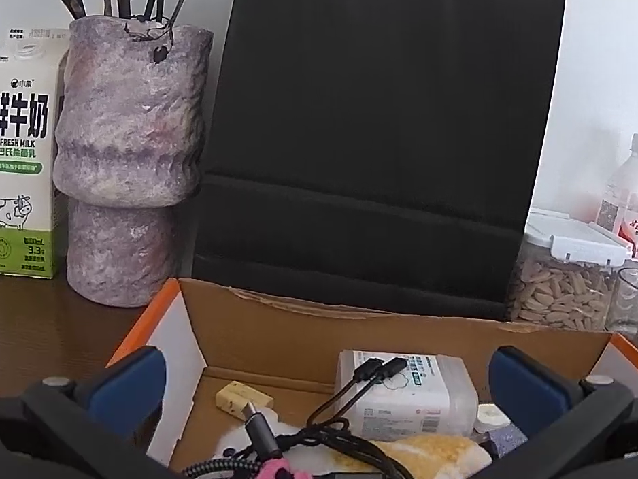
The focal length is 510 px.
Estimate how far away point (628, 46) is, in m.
0.444
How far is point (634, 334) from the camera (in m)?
0.375
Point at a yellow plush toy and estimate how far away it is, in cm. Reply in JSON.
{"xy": [435, 454], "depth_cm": 21.5}
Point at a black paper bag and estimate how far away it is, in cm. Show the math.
Location: (381, 137)
Edge pixels: (213, 99), (539, 159)
Size in the image = √((539 - 213)² + (159 - 99)²) = 331 px
Actual size ≈ 24.9 cm
Depth = focal length · actual size / size in the image = 510 · 24.9 / 331 = 38.4 cm
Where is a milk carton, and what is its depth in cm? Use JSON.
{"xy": [20, 158], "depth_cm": 39.0}
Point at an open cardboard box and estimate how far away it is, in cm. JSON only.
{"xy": [401, 328], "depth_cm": 32.8}
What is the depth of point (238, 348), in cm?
33.1
